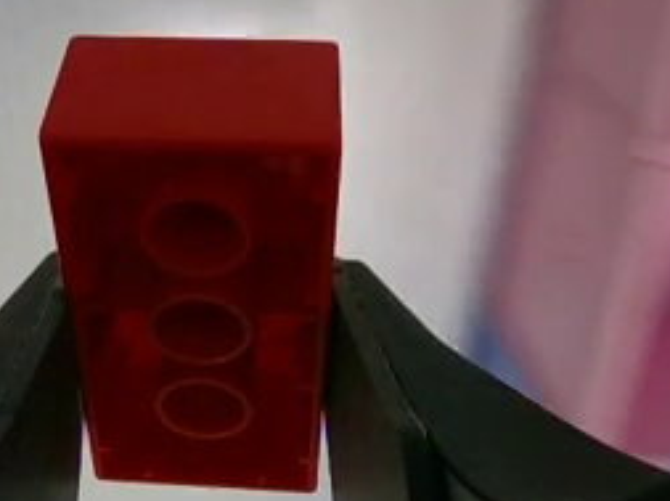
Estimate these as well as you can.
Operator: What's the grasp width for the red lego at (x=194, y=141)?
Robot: Just about 3.1cm.
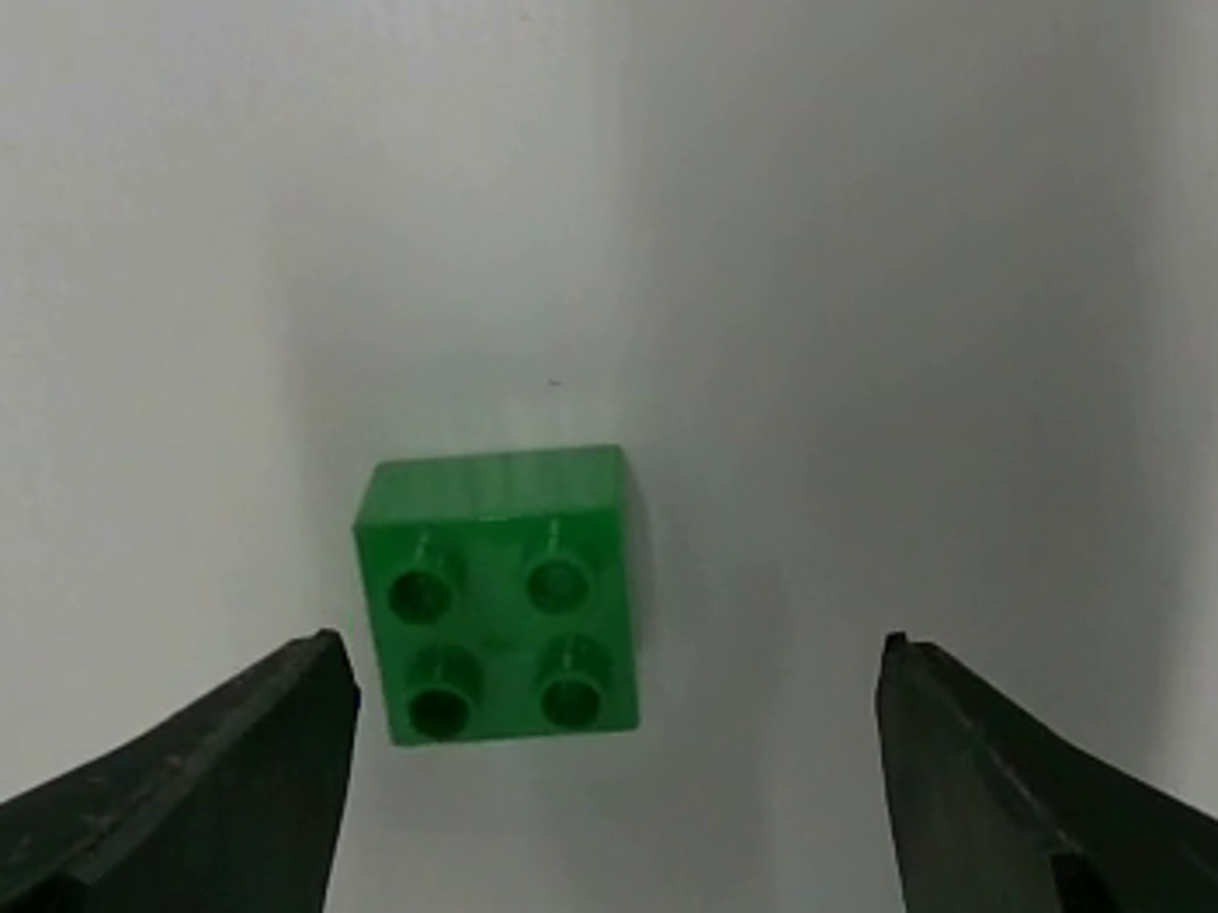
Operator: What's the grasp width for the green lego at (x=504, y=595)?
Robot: Just about 3.1cm.
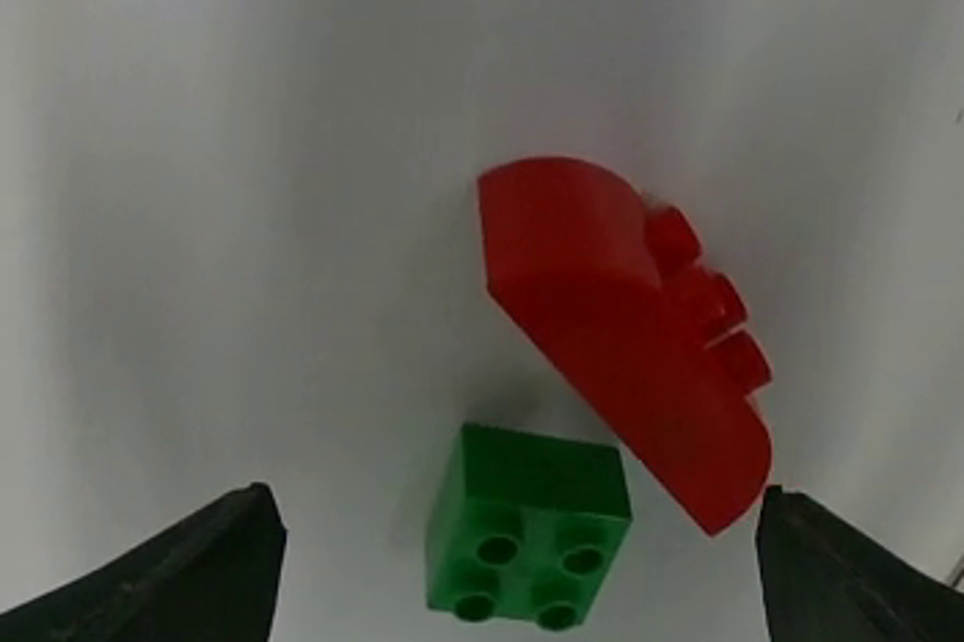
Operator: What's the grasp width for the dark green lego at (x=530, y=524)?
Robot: Just about 3.6cm.
